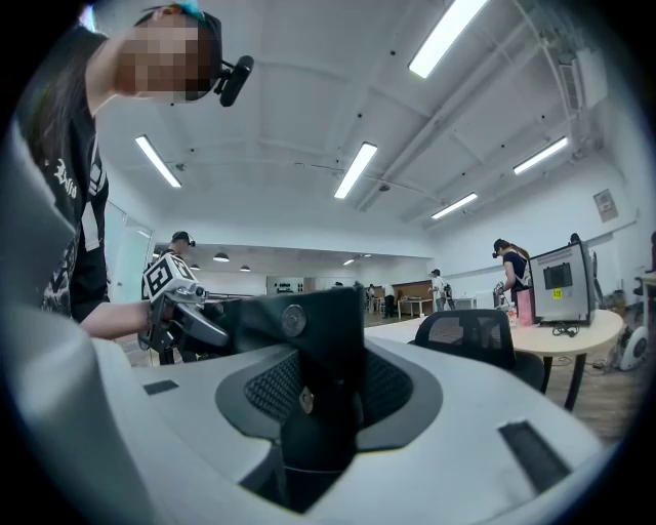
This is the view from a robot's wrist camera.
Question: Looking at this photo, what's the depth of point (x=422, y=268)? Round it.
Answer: 5.5 m

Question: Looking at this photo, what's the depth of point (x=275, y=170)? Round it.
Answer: 3.2 m

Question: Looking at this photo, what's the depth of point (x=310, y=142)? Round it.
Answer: 2.5 m

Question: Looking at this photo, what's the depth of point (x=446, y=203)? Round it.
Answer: 3.5 m

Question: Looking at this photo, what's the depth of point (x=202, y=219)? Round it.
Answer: 3.2 m

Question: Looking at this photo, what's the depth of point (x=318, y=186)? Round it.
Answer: 3.7 m

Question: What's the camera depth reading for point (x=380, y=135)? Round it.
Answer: 2.3 m

